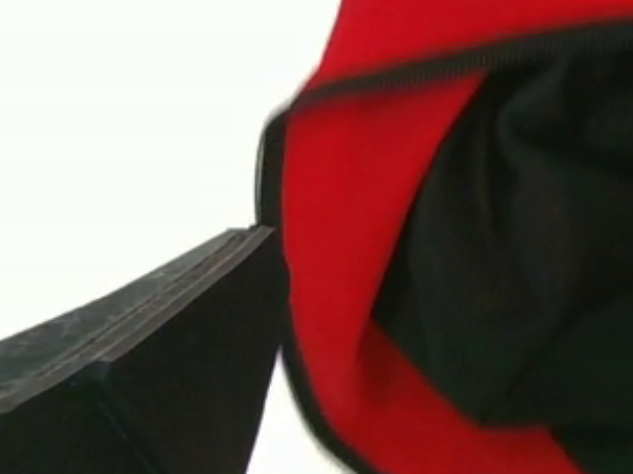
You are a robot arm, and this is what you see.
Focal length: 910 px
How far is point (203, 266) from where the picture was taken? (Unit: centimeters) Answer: approx. 12.9 cm
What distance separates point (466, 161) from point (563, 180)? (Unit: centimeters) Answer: approx. 3.1 cm
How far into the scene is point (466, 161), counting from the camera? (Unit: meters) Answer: approx. 0.261 m
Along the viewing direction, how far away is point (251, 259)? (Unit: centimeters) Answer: approx. 13.9 cm
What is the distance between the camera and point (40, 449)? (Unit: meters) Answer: approx. 0.088 m
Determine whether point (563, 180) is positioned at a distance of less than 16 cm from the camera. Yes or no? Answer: no
